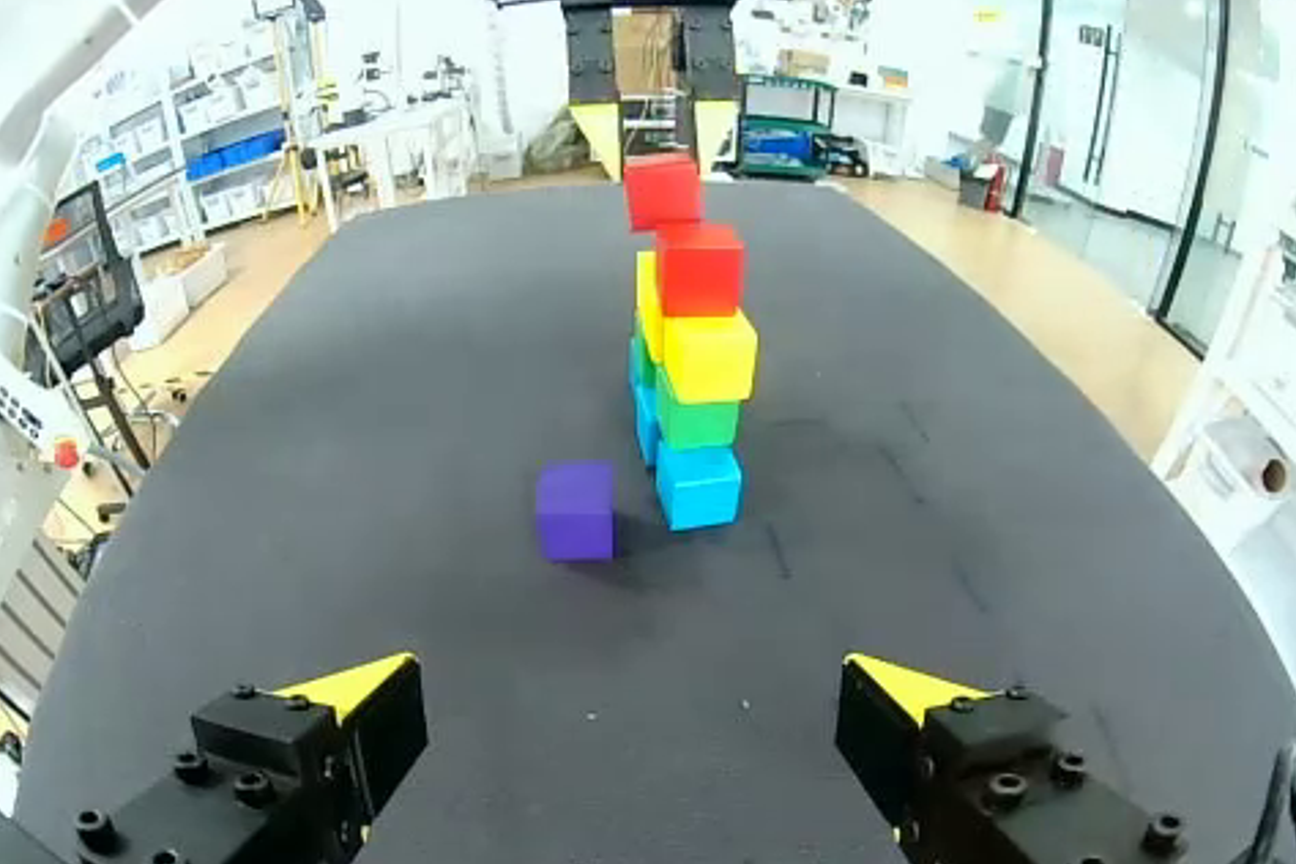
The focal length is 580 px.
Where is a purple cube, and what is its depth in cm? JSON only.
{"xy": [575, 509], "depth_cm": 22.5}
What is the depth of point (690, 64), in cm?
20.7
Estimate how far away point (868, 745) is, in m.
0.084
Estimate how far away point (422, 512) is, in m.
0.263
